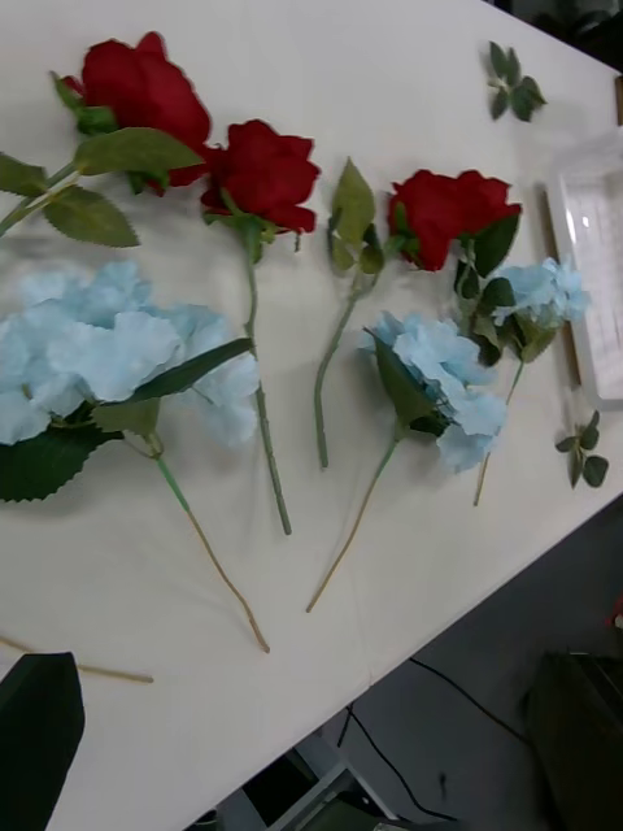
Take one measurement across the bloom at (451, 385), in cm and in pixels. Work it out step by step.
Real size ≈ 14.8 cm
Opposite edges: (412, 315), (488, 451)
Size in the image = sqrt((488 - 412)^2 + (451 - 315)^2) = 156 px
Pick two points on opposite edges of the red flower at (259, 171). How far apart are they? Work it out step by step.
Real size ≈ 7.5 cm
Opposite edges: (215, 162), (313, 184)
Size in the image = sqrt((313 - 215)^2 + (184 - 162)^2) = 100 px
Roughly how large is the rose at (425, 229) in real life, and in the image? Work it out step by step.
Real size ≈ 9.1 cm
Opposite edges: (425, 170), (425, 269)
Size in the image = 269 - 170 = 99 px
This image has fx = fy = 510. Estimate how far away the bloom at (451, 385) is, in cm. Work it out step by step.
Depth = focal length * real size / size in the image = 510 * 14.8 / 156 = 48.4 cm
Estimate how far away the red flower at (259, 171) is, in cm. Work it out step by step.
Depth = focal length * real size / size in the image = 510 * 7.5 / 100 = 38.2 cm
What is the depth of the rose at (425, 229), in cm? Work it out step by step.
Depth = focal length * real size / size in the image = 510 * 9.1 / 99 = 46.9 cm
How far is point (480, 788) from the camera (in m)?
1.855
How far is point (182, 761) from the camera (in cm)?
36.6
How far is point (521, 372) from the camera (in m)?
0.664
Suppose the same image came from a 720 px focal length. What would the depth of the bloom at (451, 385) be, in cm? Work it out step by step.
Depth = focal length * real size / size in the image = 720 * 14.8 / 156 = 68.3 cm
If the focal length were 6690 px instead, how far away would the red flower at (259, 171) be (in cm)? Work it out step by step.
Depth = focal length * real size / size in the image = 6690 * 7.5 / 100 = 501.8 cm
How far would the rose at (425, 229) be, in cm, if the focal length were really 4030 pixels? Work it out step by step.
Depth = focal length * real size / size in the image = 4030 * 9.1 / 99 = 370.4 cm
